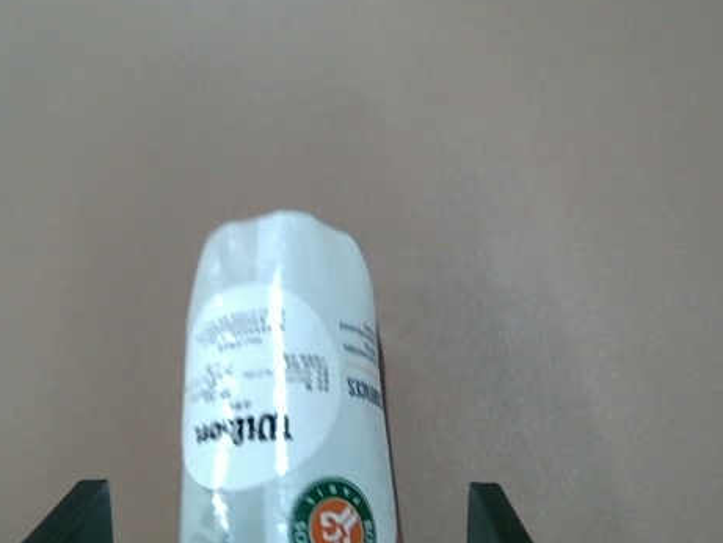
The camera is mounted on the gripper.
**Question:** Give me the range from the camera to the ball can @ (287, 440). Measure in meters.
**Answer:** 0.153

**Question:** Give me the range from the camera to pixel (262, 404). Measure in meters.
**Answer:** 0.159

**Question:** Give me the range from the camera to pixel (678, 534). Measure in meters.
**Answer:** 0.210

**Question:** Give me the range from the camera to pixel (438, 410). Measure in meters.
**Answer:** 0.247

